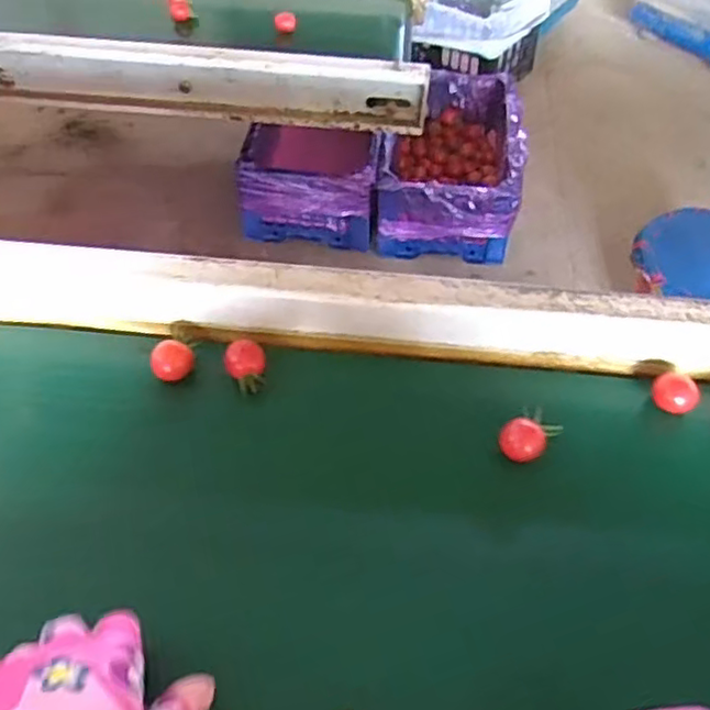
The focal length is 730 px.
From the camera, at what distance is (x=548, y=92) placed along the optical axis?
1.785m

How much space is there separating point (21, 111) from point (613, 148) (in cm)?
134.2

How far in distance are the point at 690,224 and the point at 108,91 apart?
3.190ft

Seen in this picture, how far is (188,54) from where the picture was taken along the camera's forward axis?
112.2cm

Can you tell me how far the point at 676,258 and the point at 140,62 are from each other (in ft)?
2.945

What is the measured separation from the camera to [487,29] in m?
1.510

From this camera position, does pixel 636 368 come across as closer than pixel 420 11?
Yes

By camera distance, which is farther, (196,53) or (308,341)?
(196,53)

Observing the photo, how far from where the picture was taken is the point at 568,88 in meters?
1.749

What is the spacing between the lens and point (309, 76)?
1122mm

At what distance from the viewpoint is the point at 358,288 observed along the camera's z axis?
1.728ft

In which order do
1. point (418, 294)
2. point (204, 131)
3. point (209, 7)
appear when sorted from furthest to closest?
point (204, 131) → point (209, 7) → point (418, 294)

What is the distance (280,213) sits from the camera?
1.334 m

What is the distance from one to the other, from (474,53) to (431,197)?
1.706 feet

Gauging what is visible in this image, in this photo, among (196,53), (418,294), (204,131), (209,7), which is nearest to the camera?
(418,294)

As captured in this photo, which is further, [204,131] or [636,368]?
[204,131]

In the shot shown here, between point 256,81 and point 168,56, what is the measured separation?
139 mm

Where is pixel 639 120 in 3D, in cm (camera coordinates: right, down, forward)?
(64.8, -53.5, 165.7)

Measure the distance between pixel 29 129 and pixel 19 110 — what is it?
4.2 centimetres

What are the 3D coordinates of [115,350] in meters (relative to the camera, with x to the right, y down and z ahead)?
(-0.186, -0.004, 0.564)

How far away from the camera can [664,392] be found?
0.521 m

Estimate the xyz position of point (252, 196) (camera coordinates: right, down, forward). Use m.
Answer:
(-0.185, -0.286, 1.306)

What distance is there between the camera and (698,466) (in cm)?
54.3
